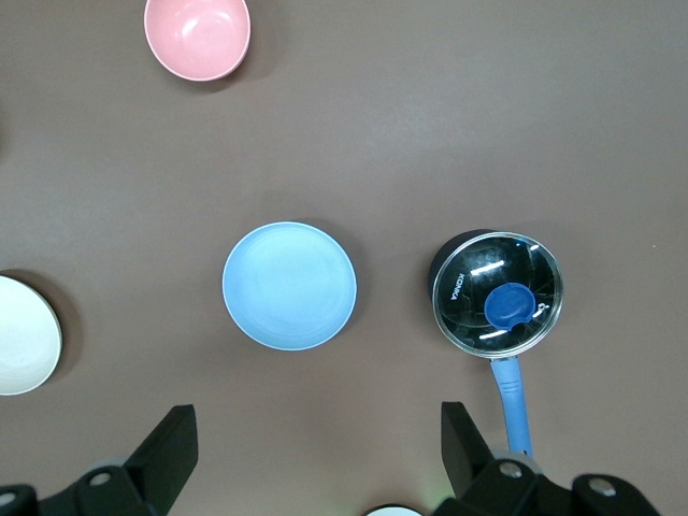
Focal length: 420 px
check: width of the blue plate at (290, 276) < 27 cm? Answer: Yes.
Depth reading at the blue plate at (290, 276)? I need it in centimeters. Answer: 63.2
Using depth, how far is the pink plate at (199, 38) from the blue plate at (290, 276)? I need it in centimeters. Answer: 35.2
